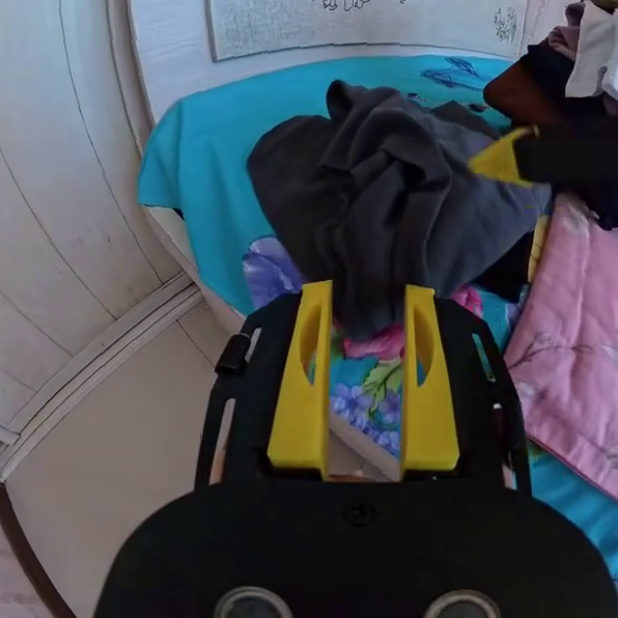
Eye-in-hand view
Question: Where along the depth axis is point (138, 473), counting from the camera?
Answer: 675 mm.

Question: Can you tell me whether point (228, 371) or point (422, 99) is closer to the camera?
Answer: Point (228, 371).

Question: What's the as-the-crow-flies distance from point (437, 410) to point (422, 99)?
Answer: 572 mm.

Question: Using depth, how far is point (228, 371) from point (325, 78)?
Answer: 549 mm.

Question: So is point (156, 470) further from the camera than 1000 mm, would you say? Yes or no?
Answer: No.

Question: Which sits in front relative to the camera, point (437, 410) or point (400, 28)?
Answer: Point (437, 410).

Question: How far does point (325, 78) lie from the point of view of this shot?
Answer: 426 mm.

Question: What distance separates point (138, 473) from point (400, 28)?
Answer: 1335 mm.

